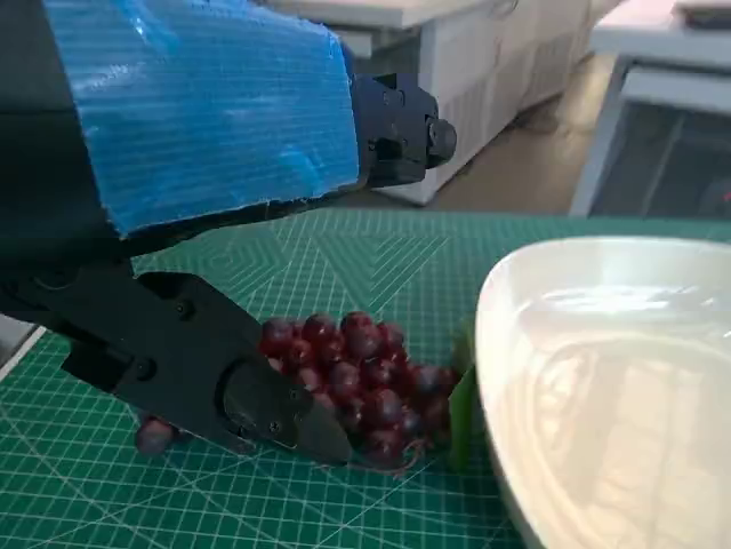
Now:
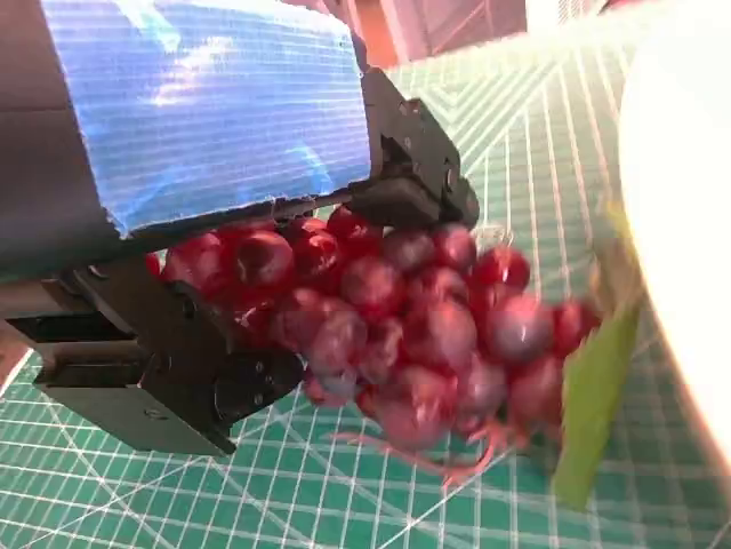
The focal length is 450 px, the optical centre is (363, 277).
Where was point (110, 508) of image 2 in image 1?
[103, 522]
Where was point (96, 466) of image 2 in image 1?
[84, 490]
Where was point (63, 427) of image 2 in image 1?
[43, 457]
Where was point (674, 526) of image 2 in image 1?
[480, 523]
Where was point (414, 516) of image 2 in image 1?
[344, 522]
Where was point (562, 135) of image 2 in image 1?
[443, 292]
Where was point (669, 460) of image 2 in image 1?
[482, 491]
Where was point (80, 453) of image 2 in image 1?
[66, 480]
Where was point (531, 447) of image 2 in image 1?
[414, 483]
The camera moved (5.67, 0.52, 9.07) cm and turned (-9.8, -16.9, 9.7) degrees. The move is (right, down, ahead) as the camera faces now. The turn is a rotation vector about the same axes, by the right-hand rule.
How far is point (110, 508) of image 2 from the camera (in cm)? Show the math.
In image 1: (103, 522)
Lens distortion: small
Corrected for the turn = (103, 522) rotated by (9.8, 16.9, -9.7) degrees = (300, 435)
Parallax in x = 300 - 110 = 190 px
Pixels from centre = 300 - 363 = -63 px
Depth = (focal length × move right - pixels from centre × move ahead) / parallax = (450 × 5.67 - (-63) × 9.07) / 190 = (2551.5 - (-571.41)) / 190 = 3122.91 / 190 = 16.4 cm
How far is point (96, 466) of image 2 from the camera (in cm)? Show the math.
In image 1: (84, 490)
Lens distortion: small
Corrected for the turn = (84, 490) rotated by (9.8, 16.9, -9.7) degrees = (280, 410)
Parallax in x = 280 - 96 = 184 px
Pixels from centre = 280 - 363 = -83 px
Depth = (focal length × move right - pixels from centre × move ahead) / parallax = (450 × 5.67 - (-83) × 9.07) / 184 = (2551.5 - (-752.81)) / 184 = 3304.31 / 184 = 18.0 cm
